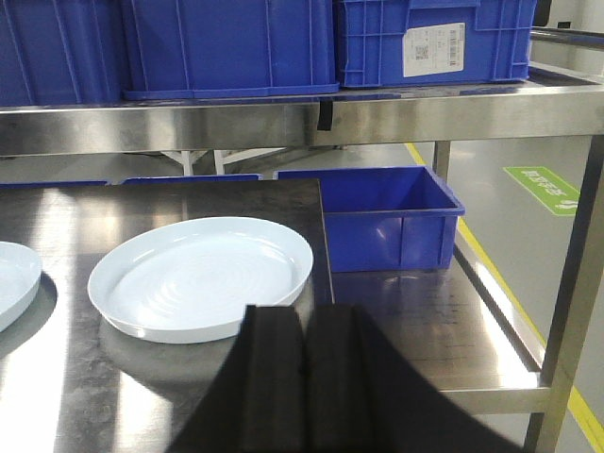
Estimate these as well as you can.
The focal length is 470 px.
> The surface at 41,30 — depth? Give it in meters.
0.632
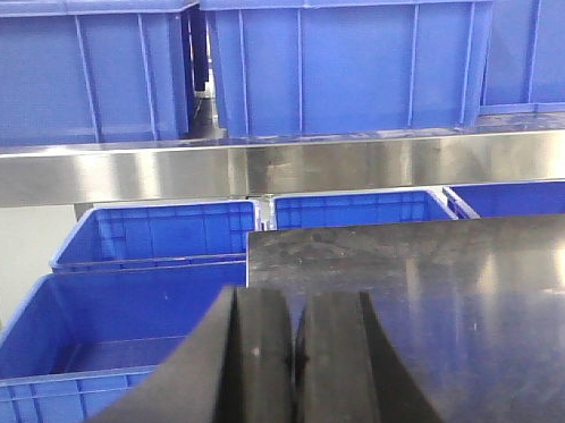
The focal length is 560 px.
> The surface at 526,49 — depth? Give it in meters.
0.767
